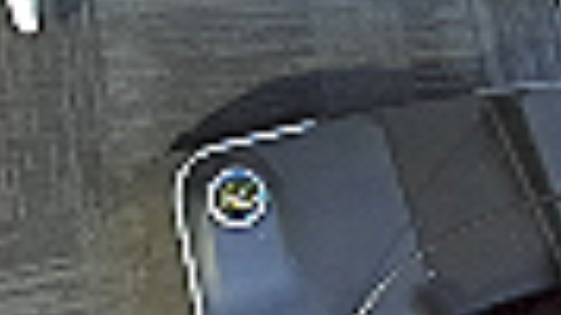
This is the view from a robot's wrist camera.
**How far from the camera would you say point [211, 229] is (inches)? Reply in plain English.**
Along the camera's viewing axis, point [211, 229] is 21in out.

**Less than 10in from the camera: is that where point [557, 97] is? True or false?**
false

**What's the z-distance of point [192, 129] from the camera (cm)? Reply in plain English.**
The camera sees point [192, 129] at a depth of 81cm.

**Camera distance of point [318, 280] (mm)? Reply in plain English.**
The distance from the camera to point [318, 280] is 535mm.

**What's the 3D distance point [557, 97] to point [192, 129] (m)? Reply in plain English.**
Taking depth into account, point [557, 97] and point [192, 129] are 0.49m apart.

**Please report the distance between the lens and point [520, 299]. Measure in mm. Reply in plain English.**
Point [520, 299] lies at roughly 597mm from the camera.

